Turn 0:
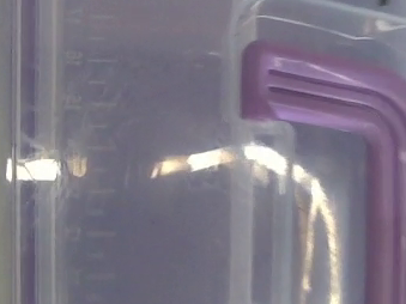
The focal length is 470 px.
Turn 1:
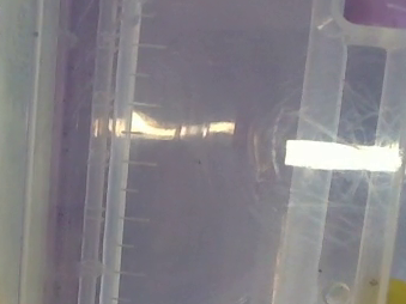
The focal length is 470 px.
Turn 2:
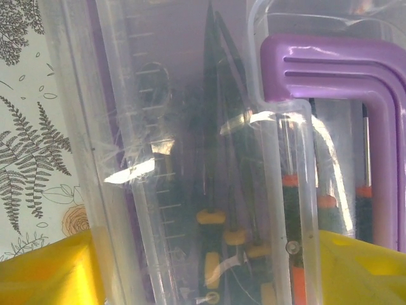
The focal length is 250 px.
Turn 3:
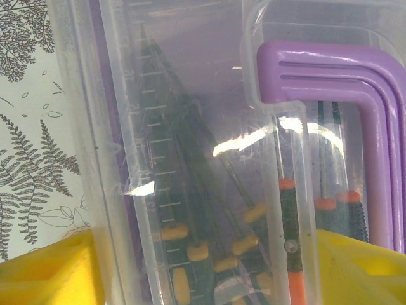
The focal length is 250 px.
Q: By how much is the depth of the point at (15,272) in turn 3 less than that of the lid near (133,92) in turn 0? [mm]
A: 161 mm
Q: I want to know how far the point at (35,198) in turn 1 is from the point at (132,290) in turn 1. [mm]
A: 62 mm
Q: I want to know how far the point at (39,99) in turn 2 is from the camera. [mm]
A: 189 mm
